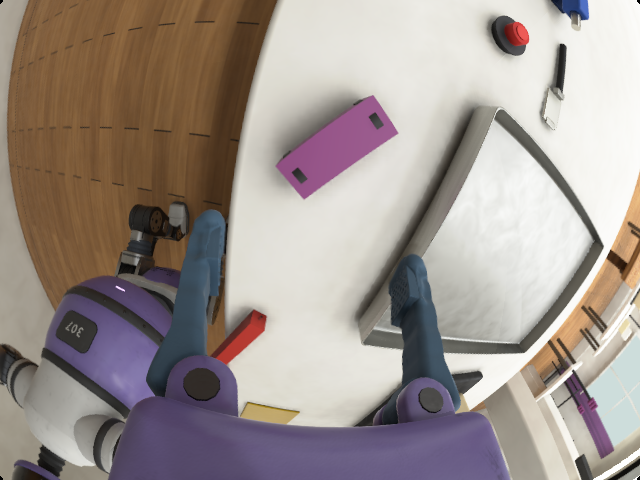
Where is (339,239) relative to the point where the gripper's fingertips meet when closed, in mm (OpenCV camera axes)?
(35, -8, 247)

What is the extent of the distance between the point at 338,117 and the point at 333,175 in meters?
0.069

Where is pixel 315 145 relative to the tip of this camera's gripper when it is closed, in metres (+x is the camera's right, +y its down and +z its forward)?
(-0.001, -0.114, 0.121)

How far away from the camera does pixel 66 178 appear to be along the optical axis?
0.946 m

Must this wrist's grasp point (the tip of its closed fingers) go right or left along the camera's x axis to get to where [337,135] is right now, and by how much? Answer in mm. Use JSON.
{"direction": "right", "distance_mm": 23}

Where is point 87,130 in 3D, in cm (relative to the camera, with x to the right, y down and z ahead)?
(-139.0, -65.5, 83.5)

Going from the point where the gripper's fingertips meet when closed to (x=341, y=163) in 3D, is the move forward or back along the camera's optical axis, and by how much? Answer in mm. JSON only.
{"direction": "forward", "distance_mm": 132}

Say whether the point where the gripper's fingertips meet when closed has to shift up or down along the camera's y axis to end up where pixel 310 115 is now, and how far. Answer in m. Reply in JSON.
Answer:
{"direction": "up", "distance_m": 0.174}

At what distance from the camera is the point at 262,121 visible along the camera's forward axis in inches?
11.44

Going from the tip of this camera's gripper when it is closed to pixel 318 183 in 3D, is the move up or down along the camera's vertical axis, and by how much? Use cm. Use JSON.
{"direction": "up", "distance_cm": 7.5}

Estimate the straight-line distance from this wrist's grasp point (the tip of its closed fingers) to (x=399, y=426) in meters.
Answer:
0.104

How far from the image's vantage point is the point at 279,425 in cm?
3.6

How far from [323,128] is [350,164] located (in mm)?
53

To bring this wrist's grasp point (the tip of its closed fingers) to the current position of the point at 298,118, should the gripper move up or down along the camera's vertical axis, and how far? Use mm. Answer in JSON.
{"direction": "up", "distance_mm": 170}

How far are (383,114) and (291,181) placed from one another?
13.4 cm

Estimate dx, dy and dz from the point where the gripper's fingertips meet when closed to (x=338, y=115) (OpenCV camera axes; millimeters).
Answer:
(28, -168, 145)

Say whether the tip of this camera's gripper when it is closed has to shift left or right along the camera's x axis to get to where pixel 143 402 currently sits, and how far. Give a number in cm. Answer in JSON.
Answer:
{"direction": "left", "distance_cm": 2.9}

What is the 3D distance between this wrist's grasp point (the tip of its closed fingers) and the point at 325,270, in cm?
28.0

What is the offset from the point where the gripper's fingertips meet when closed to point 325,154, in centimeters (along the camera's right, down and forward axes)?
(1.0, -10.5, 12.7)

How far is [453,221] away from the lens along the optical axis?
0.368m
